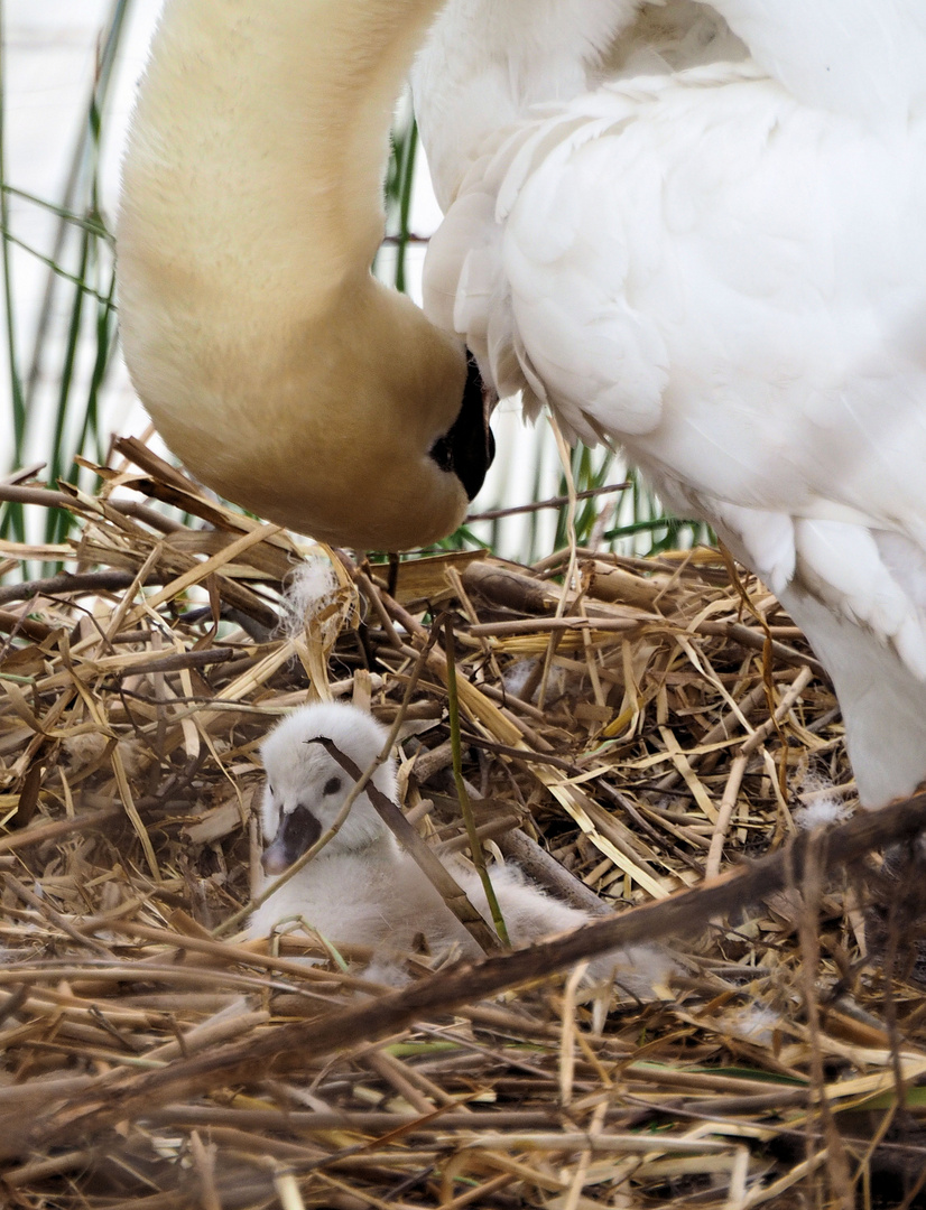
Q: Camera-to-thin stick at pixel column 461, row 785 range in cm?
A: About 69.6 cm.
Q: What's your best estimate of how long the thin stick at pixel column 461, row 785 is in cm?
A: About 11.0 cm.
